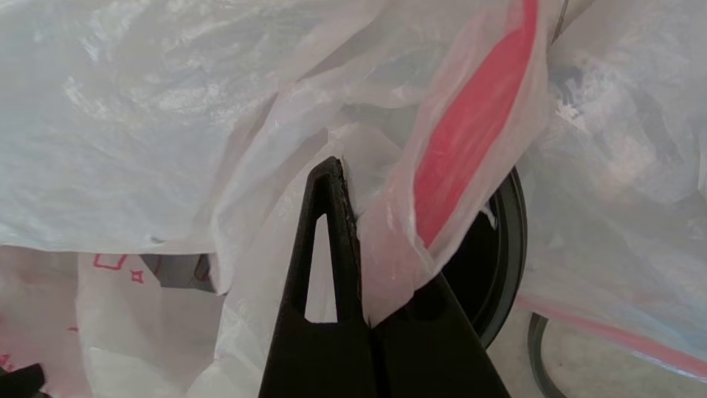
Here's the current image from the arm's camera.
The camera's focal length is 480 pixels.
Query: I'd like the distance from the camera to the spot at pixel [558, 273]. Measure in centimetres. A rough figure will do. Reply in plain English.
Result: In camera coordinates, the spot at pixel [558, 273] has a depth of 43 cm.
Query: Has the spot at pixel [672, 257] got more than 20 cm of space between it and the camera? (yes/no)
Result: yes
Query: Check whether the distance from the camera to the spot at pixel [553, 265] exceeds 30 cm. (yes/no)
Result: yes
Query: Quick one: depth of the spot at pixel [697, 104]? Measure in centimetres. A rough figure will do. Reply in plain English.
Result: The estimated depth of the spot at pixel [697, 104] from the camera is 37 cm.
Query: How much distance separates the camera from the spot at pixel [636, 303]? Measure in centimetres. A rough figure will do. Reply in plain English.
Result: Relative to the camera, the spot at pixel [636, 303] sits at a depth of 41 cm.
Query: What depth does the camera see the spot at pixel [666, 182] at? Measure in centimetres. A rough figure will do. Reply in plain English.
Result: From where the picture was taken, the spot at pixel [666, 182] is about 39 cm away.
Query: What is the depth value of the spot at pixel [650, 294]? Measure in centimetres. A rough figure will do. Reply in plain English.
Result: Looking through the camera, the spot at pixel [650, 294] is about 40 cm away.
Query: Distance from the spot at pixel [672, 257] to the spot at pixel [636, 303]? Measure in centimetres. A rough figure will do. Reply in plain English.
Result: From the spot at pixel [636, 303] to the spot at pixel [672, 257] it is 5 cm.
